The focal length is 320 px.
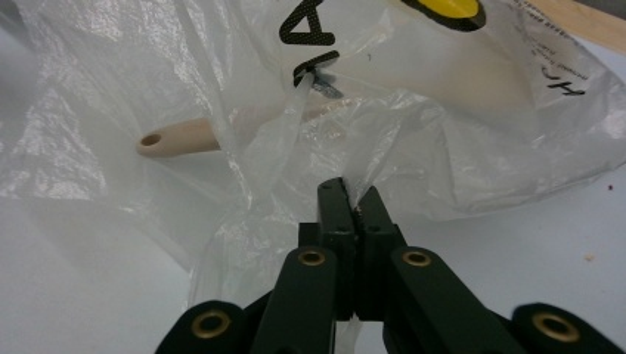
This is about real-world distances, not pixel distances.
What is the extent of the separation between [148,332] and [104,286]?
4.0 cm

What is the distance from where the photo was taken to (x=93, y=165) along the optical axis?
210 mm

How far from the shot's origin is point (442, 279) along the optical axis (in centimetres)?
6.1

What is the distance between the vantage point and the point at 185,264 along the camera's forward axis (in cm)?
19.4

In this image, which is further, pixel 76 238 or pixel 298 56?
pixel 76 238

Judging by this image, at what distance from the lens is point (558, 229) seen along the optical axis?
0.207m

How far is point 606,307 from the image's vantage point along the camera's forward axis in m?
0.185

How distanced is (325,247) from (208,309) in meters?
0.030

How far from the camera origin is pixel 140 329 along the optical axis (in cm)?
17.6

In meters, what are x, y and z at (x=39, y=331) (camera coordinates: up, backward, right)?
(-0.085, -0.175, -0.150)

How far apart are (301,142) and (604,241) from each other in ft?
0.690

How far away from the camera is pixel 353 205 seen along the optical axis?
92 mm

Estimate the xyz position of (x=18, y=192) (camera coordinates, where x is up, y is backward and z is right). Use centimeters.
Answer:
(-1.1, -21.4, -19.8)

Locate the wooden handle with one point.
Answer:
[180, 137]

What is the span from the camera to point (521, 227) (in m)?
0.207

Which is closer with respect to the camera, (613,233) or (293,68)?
(293,68)

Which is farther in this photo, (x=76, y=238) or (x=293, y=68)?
(x=76, y=238)

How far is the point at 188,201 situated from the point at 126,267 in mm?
53
